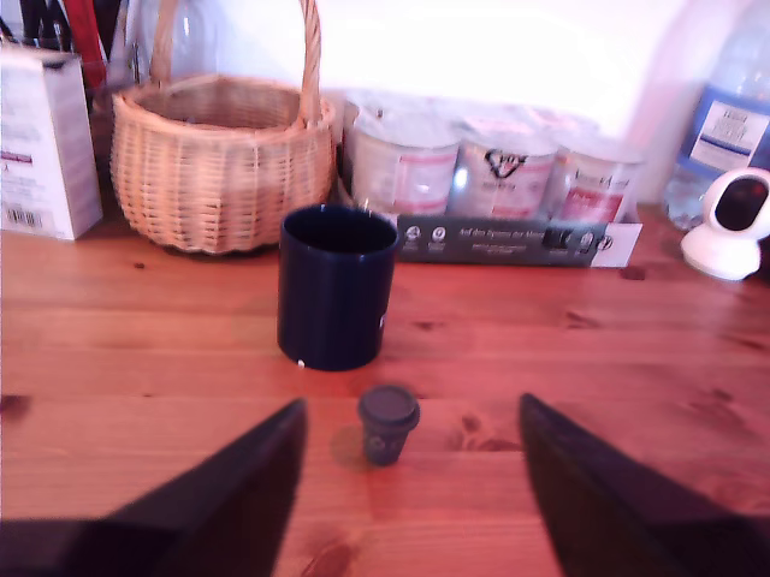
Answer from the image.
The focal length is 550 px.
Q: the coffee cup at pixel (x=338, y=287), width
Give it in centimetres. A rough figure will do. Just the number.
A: 8
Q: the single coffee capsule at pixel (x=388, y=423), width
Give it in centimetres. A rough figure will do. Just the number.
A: 3
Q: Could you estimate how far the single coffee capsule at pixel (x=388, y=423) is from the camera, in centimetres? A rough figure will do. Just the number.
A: 30
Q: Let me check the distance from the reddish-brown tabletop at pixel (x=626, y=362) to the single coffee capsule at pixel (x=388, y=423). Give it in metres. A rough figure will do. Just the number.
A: 0.25
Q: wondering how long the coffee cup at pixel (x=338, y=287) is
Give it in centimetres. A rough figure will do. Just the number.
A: 12
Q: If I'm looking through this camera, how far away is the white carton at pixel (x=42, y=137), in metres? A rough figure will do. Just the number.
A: 0.44
